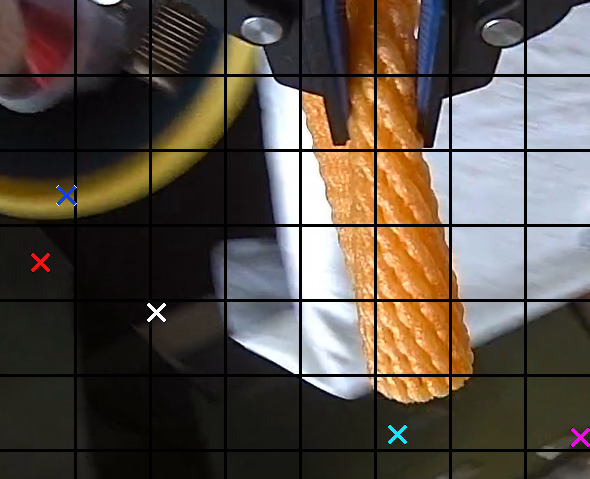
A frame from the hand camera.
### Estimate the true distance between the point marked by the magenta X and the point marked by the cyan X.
Somewhere around 58.9 cm.

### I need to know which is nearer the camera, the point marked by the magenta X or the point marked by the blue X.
It's the point marked by the blue X.

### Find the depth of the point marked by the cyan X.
Estimated at 150.0 cm.

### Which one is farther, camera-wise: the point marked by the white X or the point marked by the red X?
The point marked by the white X is more distant.

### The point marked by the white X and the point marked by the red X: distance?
It comes to 46.8 cm.

